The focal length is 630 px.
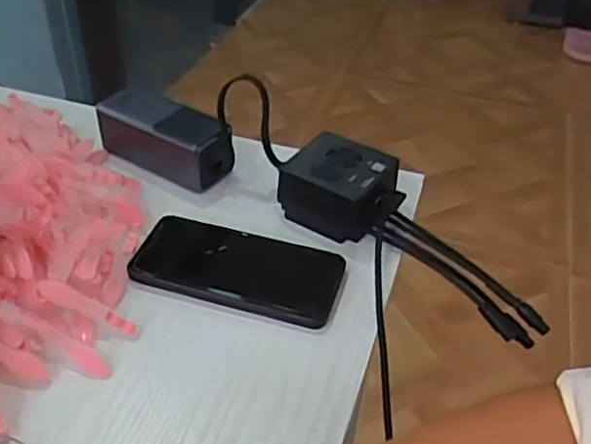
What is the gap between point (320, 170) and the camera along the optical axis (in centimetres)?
53.1

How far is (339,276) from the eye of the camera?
0.499 meters

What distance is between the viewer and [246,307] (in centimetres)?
46.1

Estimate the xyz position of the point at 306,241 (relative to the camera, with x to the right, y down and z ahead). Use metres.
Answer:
(0.009, 0.016, 0.524)

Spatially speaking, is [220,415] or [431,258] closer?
[220,415]

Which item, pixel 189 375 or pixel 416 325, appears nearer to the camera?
pixel 189 375

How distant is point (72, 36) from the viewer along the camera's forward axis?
1.571m

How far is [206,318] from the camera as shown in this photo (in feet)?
1.515

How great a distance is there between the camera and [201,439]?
14.82 inches

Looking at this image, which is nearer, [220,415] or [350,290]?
[220,415]

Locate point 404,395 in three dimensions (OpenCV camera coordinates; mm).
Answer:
(241, 383, 1398)

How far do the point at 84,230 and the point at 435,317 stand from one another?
111.5 cm

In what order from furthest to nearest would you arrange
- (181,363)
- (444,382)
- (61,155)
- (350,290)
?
1. (444,382)
2. (61,155)
3. (350,290)
4. (181,363)

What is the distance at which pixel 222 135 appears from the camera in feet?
1.854

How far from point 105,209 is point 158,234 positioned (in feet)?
0.193

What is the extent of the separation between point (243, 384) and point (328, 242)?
15.9cm

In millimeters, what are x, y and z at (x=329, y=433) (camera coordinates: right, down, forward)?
(21, 130, 386)

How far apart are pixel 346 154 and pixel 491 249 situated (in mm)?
1443

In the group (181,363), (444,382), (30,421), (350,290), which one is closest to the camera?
(30,421)

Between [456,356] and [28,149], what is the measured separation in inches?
44.59

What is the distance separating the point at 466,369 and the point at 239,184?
39.62 inches

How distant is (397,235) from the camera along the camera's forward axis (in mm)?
535

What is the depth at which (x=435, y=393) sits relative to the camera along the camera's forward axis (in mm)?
1386
